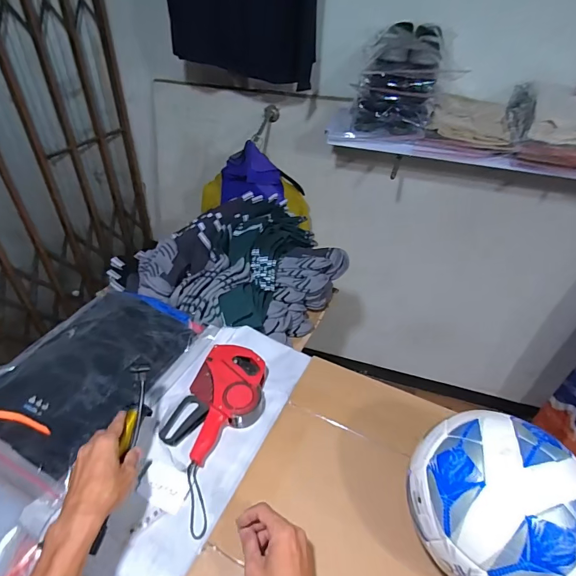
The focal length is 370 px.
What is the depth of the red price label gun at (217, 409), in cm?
65.2
